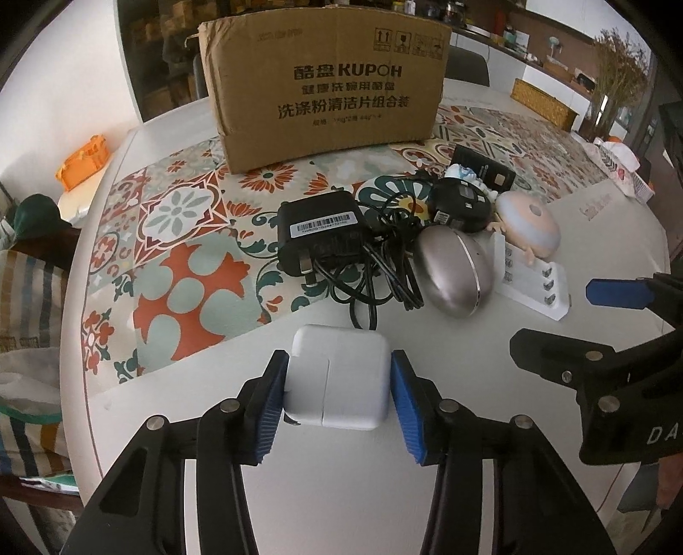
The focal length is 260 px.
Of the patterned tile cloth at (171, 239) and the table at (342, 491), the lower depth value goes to the table.
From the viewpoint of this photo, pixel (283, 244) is 139 mm away.
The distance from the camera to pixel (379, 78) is 178 mm.
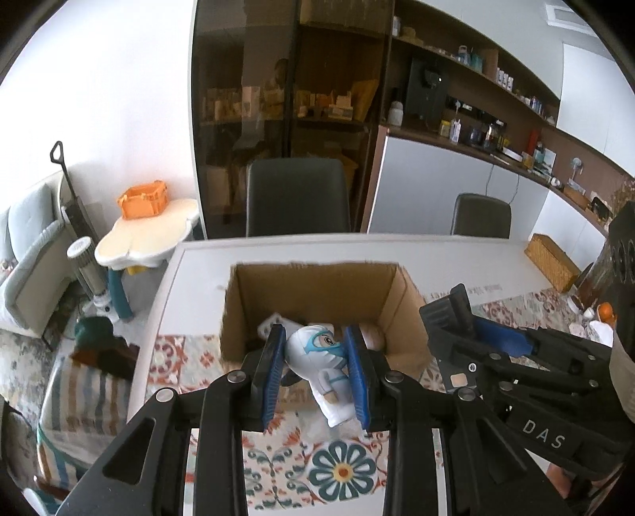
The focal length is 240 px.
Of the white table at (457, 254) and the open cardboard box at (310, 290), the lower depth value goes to the open cardboard box.
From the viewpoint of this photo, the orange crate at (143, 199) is 1073 mm away.
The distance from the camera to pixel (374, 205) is 1118 mm.
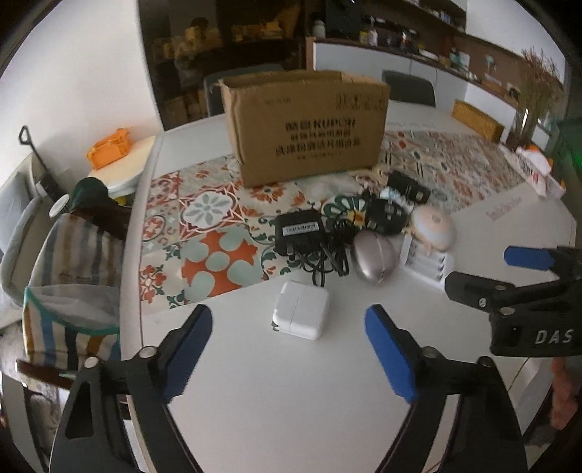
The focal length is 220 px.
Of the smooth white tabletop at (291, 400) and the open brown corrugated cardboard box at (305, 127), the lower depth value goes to the smooth white tabletop.
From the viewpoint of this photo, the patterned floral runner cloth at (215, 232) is 273 mm away.
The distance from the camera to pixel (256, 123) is 242 mm.
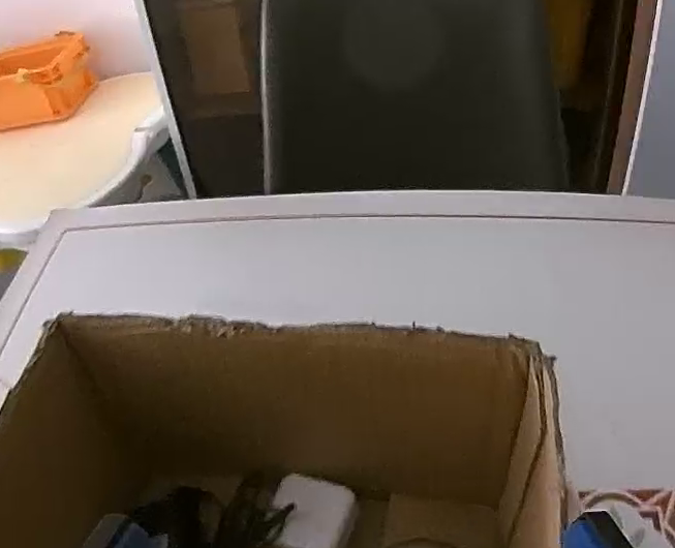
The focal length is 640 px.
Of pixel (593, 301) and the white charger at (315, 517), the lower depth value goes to the white charger at (315, 517).
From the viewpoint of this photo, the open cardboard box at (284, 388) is 296 mm away.
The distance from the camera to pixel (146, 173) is 1196 mm.
